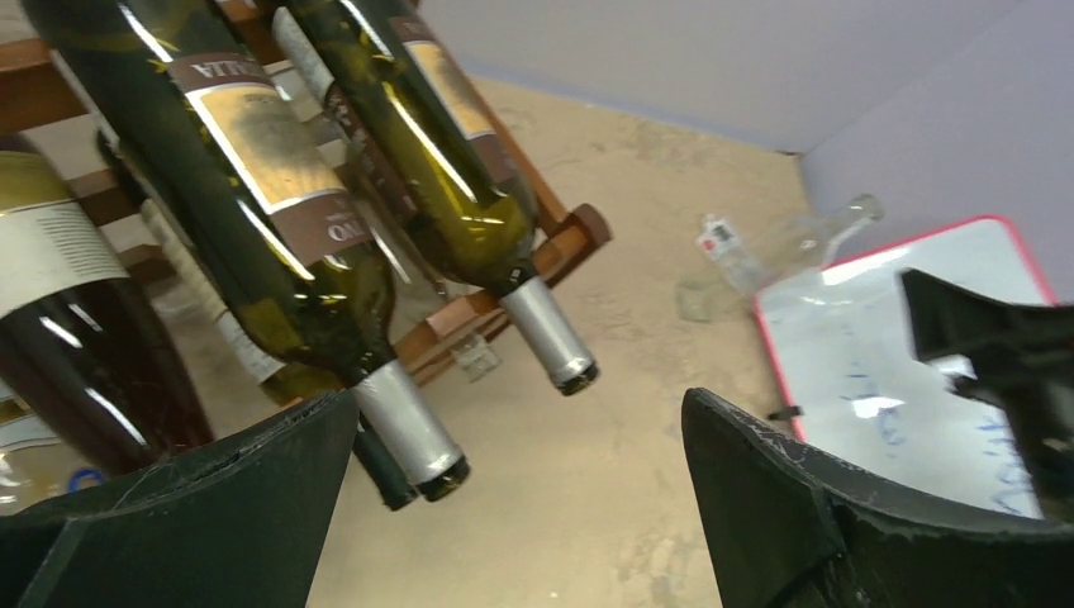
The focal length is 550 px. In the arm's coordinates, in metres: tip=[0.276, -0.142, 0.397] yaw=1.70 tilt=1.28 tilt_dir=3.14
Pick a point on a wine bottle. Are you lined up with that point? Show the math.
Wine bottle: pixel (180, 98)
Where the gripper would land, going straight down: (417, 463)
Error right in the picture: about -0.122 m
Error up in the picture: about 0.132 m
Picture right, in the arm's axes = (cos(yaw), sin(yaw)) = (cos(1.70), sin(1.70)) = (-0.129, 0.992)
Picture up, in the arm's axes = (-sin(yaw), cos(yaw)) = (-0.992, -0.129)
Move = error right * picture right + error up * picture up = -0.122 * (-0.129, 0.992) + 0.132 * (-0.992, -0.129) = (-0.115, -0.138) m
Target = tip + move = (0.276, -0.142) + (-0.115, -0.138) = (0.161, -0.280) m
Distance to move = sqrt((-0.115)^2 + (-0.138)^2) = 0.180 m
Lined up (within 0.02 m)? 0.180 >= 0.02, so no
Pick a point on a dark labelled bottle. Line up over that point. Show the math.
Dark labelled bottle: pixel (381, 75)
Where the gripper would land, going straight down: (417, 463)
Error right in the picture: about -0.046 m
Error up in the picture: about 0.179 m
Picture right, in the arm's axes = (cos(yaw), sin(yaw)) = (cos(1.70), sin(1.70)) = (-0.129, 0.992)
Picture up, in the arm's axes = (-sin(yaw), cos(yaw)) = (-0.992, -0.129)
Move = error right * picture right + error up * picture up = -0.046 * (-0.129, 0.992) + 0.179 * (-0.992, -0.129) = (-0.172, -0.069) m
Target = tip + move = (0.276, -0.142) + (-0.172, -0.069) = (0.104, -0.211) m
Distance to move = sqrt((-0.172)^2 + (-0.069)^2) = 0.185 m
Lined up already (within 0.02 m)? 0.185 >= 0.02, so no
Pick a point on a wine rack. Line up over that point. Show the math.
Wine rack: pixel (42, 101)
Where the gripper would land, going straight down: (417, 463)
Error right in the picture: about -0.192 m
Error up in the picture: about 0.156 m
Picture right, in the arm's axes = (cos(yaw), sin(yaw)) = (cos(1.70), sin(1.70)) = (-0.129, 0.992)
Picture up, in the arm's axes = (-sin(yaw), cos(yaw)) = (-0.992, -0.129)
Move = error right * picture right + error up * picture up = -0.192 * (-0.129, 0.992) + 0.156 * (-0.992, -0.129) = (-0.130, -0.211) m
Target = tip + move = (0.276, -0.142) + (-0.130, -0.211) = (0.146, -0.353) m
Distance to move = sqrt((-0.130)^2 + (-0.211)^2) = 0.248 m
Lined up already (within 0.02 m)? 0.248 >= 0.02, so no
